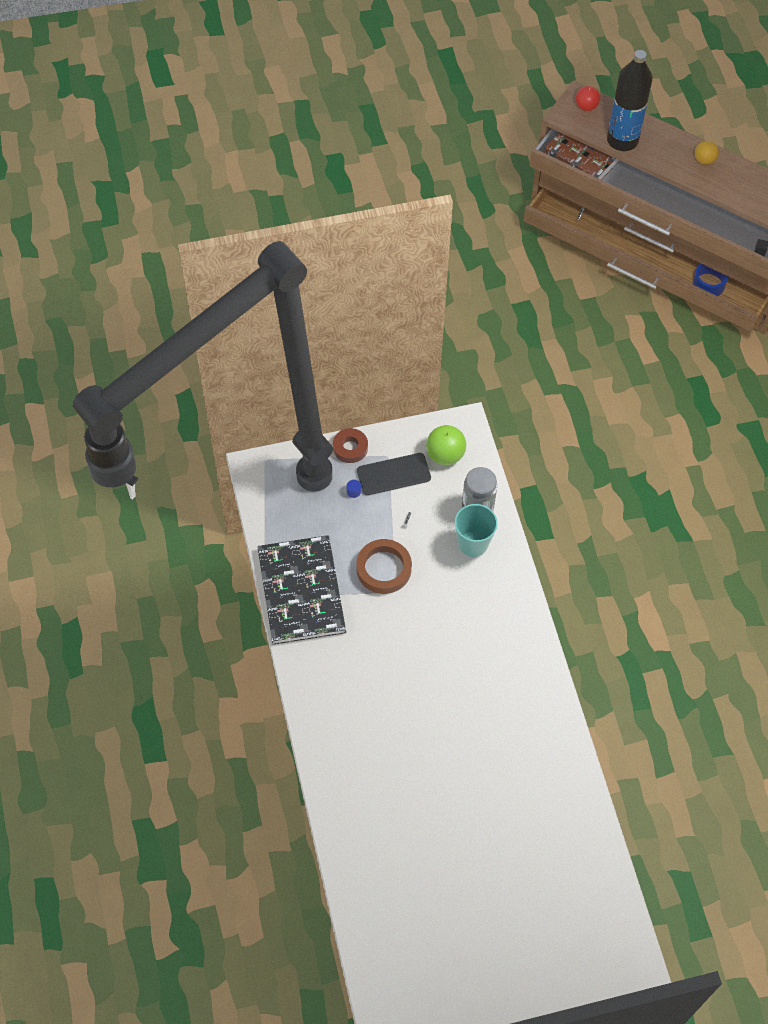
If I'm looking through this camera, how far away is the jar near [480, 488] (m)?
2.94
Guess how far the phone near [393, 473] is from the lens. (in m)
3.08
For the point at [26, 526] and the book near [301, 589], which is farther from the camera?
point at [26, 526]
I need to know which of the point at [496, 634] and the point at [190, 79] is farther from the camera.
point at [190, 79]
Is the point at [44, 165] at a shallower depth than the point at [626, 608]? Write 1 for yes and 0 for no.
0
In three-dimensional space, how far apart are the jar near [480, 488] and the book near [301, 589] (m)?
0.40
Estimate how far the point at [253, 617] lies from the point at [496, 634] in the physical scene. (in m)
1.17
